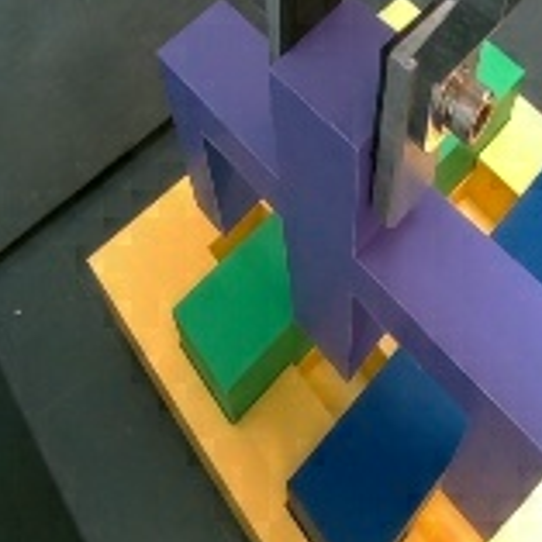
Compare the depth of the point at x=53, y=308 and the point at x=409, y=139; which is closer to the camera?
the point at x=409, y=139
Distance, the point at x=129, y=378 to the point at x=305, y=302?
5.4 inches
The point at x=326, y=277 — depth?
7.1 inches
